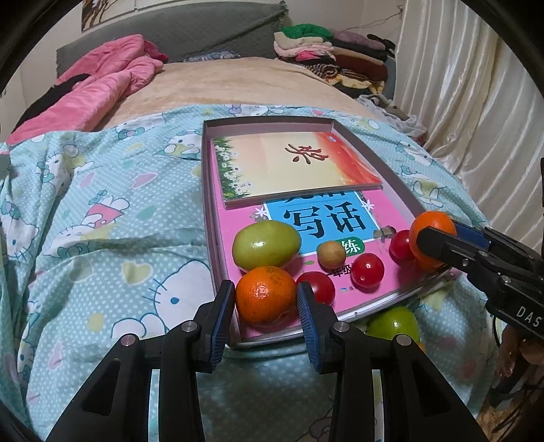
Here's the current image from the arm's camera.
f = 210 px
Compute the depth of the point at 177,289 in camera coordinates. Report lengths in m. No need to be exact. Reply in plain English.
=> Depth: 0.15 meters.
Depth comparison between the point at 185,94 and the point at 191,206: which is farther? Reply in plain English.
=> The point at 185,94 is deeper.
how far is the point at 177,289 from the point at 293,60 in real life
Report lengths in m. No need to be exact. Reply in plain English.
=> Roughly 1.72 meters in a straight line.
